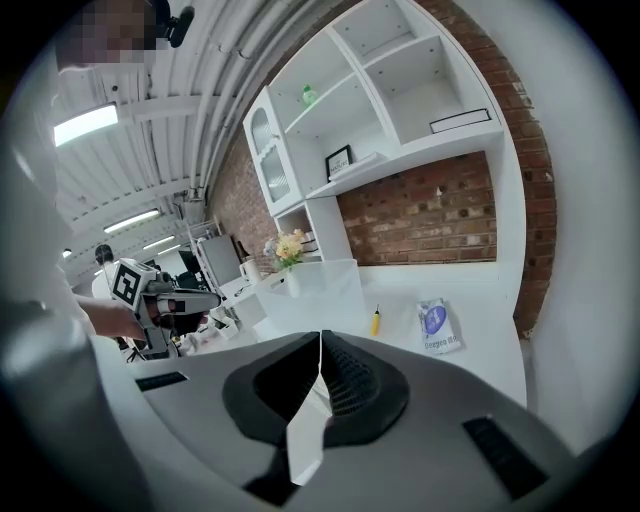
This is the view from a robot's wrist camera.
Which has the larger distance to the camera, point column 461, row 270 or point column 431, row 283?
point column 431, row 283
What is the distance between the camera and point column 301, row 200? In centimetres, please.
64
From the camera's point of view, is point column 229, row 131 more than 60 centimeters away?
Yes.
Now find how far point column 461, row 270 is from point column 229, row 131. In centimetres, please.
247
